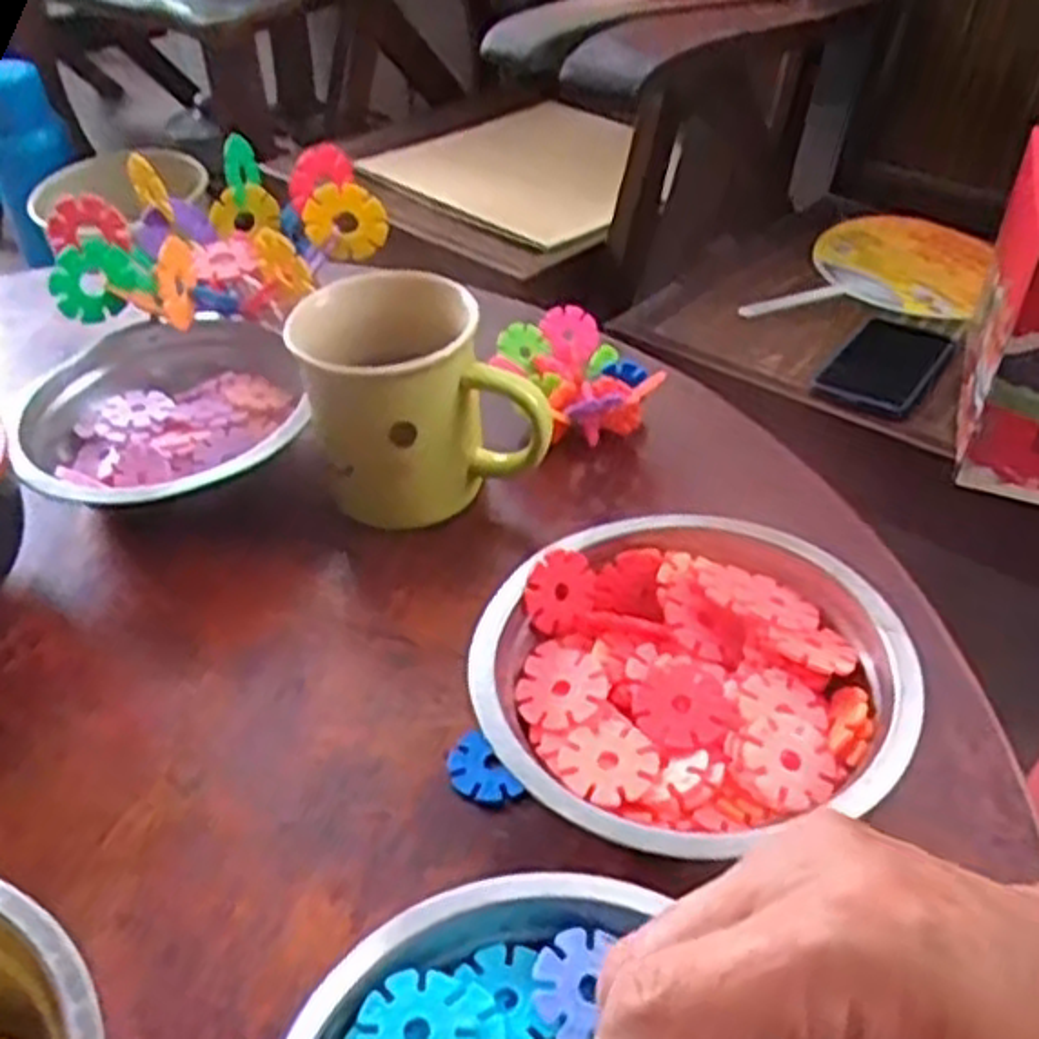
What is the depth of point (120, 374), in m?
0.505
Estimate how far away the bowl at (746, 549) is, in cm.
38.2
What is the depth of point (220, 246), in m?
0.564
